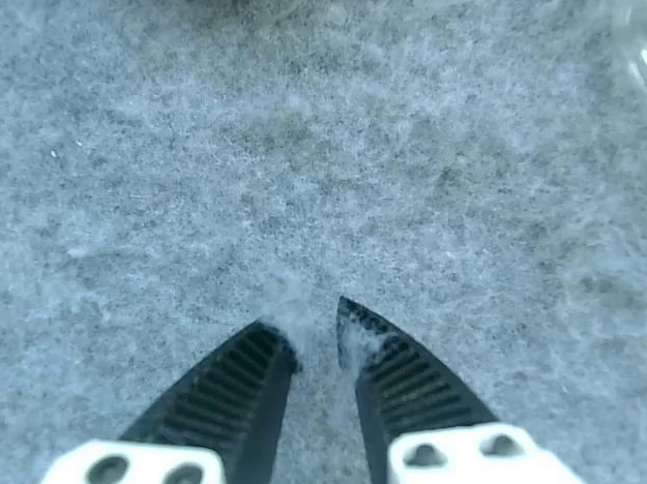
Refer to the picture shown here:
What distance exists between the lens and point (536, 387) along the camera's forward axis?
0.124m

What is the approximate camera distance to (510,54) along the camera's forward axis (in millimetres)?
127

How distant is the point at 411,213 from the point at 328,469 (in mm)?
75

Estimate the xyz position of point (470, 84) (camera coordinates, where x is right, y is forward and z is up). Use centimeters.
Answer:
(4.0, 12.8, 4.3)

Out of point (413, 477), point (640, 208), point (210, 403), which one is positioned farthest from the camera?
point (640, 208)

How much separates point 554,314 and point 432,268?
34mm

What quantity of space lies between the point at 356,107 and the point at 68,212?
9.1cm

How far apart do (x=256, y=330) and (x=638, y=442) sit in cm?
10.4

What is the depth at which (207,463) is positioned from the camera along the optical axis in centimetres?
7.1

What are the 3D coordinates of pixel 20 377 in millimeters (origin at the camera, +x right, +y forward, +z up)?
(-91, 141, -41)

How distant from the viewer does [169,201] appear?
0.137 metres

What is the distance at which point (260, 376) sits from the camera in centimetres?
10.6

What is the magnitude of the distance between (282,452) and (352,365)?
38mm

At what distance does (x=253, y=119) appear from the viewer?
135 millimetres

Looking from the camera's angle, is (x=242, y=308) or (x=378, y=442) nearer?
(x=378, y=442)

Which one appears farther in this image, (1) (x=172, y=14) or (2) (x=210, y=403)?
(1) (x=172, y=14)

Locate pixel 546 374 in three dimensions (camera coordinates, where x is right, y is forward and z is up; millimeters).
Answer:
(59, 124, -35)

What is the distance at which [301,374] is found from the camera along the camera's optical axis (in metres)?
0.131

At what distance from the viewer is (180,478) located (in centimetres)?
7.1

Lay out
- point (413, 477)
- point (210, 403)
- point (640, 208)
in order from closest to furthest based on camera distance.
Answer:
point (413, 477)
point (210, 403)
point (640, 208)

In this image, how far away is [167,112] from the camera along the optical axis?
0.453 ft

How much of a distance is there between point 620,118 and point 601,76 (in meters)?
0.012

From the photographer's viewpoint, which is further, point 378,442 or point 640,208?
point 640,208
